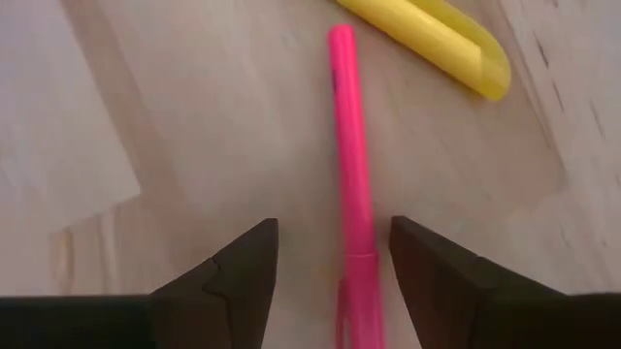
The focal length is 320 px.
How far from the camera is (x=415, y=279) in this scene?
87 millimetres

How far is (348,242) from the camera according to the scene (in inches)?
3.99

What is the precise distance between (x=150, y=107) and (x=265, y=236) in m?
0.067

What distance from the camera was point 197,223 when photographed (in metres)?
0.112

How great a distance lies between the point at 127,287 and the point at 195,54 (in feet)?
0.290

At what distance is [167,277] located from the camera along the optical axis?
0.372 feet

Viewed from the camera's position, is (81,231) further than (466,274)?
Yes

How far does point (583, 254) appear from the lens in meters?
0.104

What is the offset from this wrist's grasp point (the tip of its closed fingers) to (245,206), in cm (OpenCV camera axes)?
(-3.2, -0.8, 0.2)

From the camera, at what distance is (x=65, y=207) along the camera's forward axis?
11.6cm

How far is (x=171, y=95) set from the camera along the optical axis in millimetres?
112

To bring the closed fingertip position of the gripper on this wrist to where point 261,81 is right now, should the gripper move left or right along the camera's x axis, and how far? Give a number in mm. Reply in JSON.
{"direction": "left", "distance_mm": 27}

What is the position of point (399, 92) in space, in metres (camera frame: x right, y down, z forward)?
(0.031, -0.029, 0.107)

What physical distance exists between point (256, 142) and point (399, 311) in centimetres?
7.7

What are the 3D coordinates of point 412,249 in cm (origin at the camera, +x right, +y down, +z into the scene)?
(3.0, 2.1, 8.9)

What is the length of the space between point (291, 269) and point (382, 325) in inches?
1.39

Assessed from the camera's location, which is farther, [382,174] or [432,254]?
[382,174]

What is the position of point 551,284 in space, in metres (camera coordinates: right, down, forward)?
(0.082, 0.036, 0.104)

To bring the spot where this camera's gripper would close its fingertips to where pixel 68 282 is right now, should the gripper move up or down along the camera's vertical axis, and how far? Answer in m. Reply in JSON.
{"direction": "down", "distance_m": 0.021}

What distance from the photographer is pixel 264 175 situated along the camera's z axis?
0.110 m

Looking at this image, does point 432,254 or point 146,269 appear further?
point 146,269

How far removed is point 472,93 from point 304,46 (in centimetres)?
5.9

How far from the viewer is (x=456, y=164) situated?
0.106 meters

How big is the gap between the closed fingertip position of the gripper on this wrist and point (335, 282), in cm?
1.8
